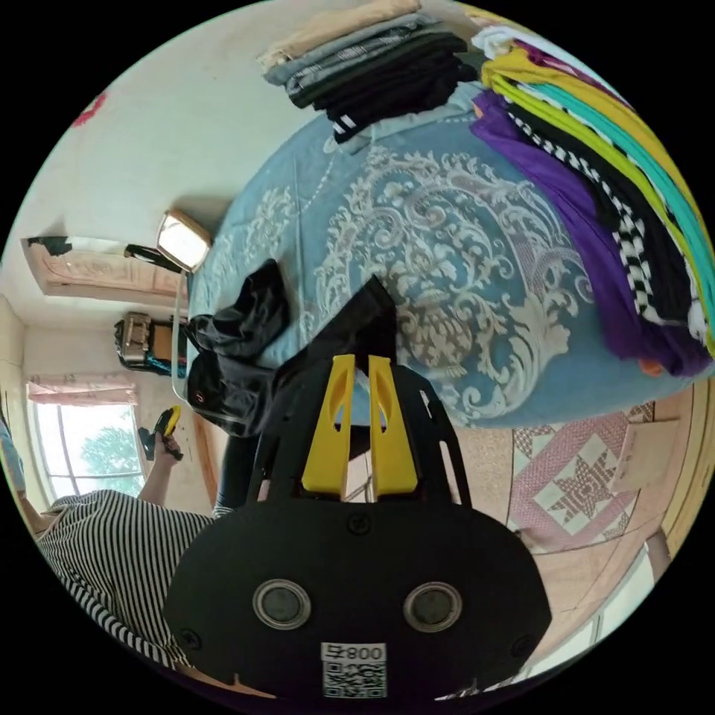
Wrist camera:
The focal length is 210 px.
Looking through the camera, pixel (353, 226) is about 33.2 cm away.
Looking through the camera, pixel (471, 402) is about 22.3 cm away.
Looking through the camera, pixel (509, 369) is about 19.5 cm away.
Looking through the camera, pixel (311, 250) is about 39.6 cm away.
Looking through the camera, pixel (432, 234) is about 24.7 cm away.
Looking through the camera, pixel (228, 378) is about 57.1 cm away.
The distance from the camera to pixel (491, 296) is 20.7 cm.
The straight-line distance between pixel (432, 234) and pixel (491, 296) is 12.0 cm.
